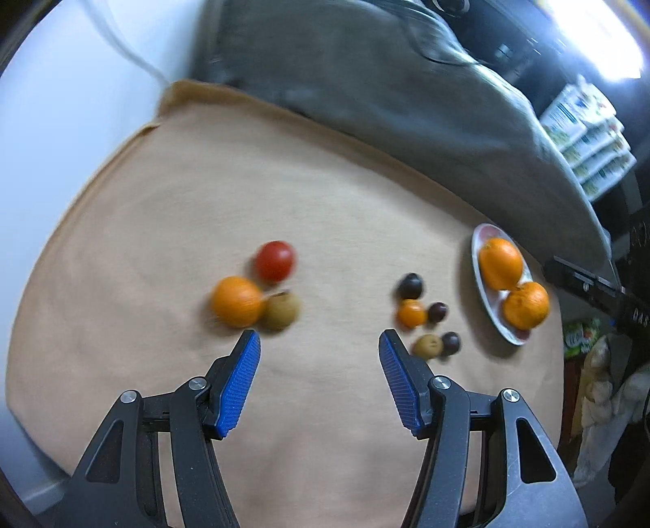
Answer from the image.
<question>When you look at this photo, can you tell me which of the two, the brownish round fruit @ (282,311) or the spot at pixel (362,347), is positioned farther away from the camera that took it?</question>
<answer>The spot at pixel (362,347) is farther.</answer>
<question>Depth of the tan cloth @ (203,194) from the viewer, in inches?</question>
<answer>That's 8.2 inches.</answer>
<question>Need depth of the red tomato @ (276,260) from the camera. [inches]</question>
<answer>I'd estimate 7.4 inches.</answer>
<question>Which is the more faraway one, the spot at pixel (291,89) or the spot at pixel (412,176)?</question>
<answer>The spot at pixel (412,176) sits farther back.</answer>
